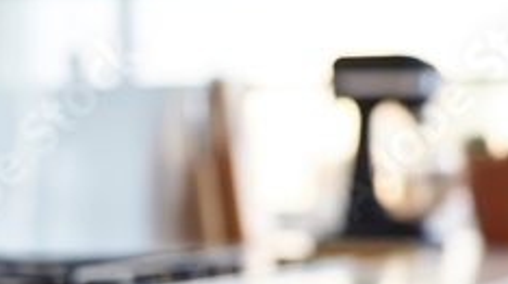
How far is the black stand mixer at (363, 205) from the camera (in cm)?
311.7
